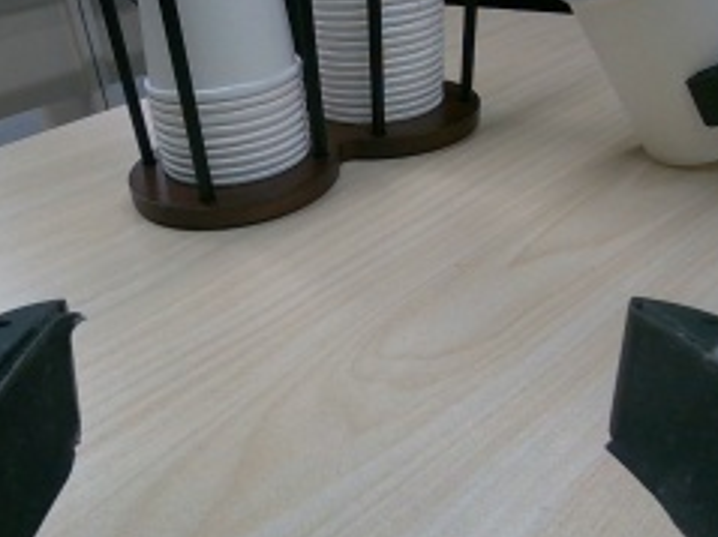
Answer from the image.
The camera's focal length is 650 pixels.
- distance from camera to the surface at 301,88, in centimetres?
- 30.8 centimetres or so.
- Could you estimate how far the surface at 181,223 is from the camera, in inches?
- Roughly 11.5 inches from the viewpoint.
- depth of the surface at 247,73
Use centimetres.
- Somewhere near 28.0 centimetres.
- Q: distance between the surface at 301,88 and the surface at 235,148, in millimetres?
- I'd say 45 millimetres.
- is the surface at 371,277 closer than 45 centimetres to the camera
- yes
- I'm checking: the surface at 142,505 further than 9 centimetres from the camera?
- yes
